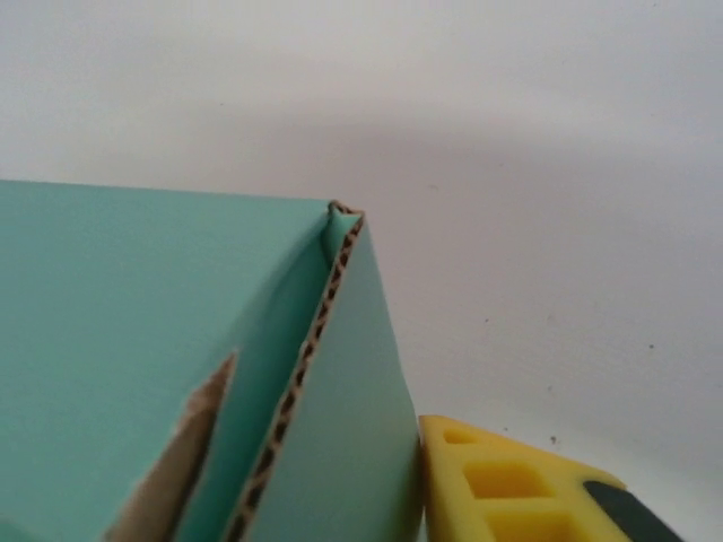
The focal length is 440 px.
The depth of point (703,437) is 164 millimetres.
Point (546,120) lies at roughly 232 millimetres from the camera.
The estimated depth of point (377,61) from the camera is 278 millimetres.
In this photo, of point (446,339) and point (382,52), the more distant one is point (382,52).
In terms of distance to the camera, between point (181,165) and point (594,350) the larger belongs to point (181,165).
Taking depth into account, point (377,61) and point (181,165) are 143 millimetres apart.
